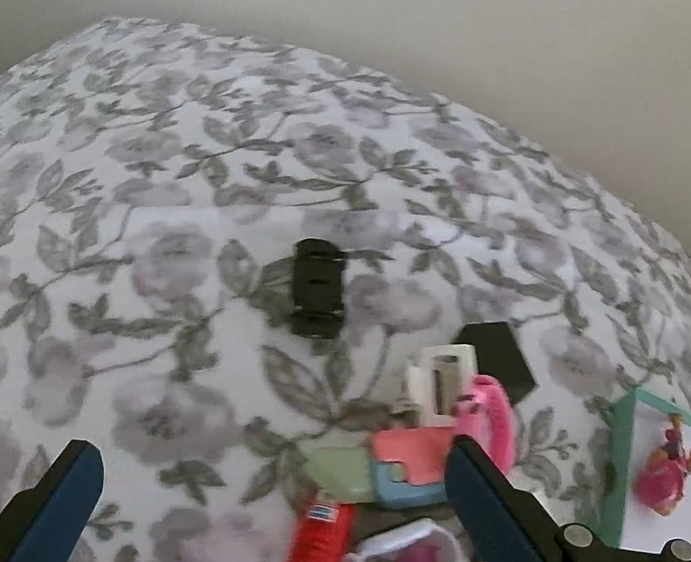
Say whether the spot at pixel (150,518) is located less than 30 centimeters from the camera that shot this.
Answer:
Yes.
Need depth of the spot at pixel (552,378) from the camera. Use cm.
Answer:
29 centimeters or so.
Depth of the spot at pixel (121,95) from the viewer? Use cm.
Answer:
It's about 41 centimeters away.
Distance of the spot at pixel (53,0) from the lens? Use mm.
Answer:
Approximately 615 millimeters.
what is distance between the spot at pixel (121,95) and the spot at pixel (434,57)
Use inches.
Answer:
My estimate is 15 inches.
